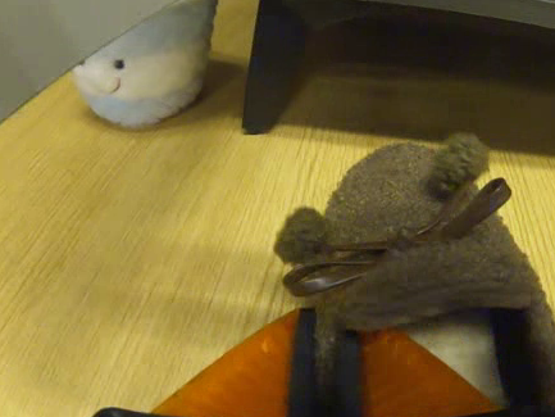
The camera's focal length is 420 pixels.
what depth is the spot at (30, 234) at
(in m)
The depth is 0.262 m.

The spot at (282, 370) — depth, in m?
Estimated at 0.105 m.

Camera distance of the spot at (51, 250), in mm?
About 251 mm.

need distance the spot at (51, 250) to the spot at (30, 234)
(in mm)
Best guess: 30 mm.

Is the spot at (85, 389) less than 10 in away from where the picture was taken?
Yep.

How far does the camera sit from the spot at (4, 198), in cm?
I'd estimate 28.6 cm.

